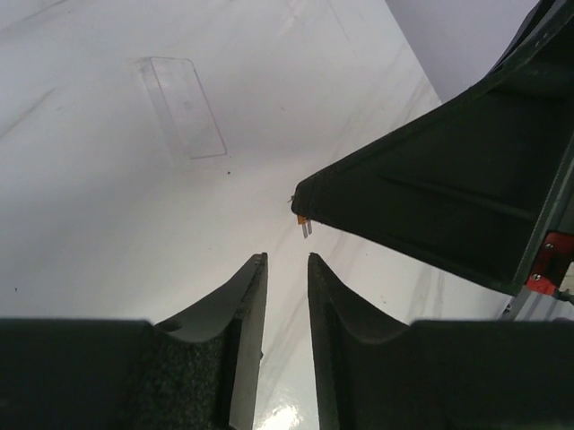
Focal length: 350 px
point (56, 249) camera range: 0.21 m
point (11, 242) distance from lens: 0.20 m
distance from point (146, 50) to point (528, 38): 0.29 m
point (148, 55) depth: 0.30 m
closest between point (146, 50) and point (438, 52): point (146, 50)
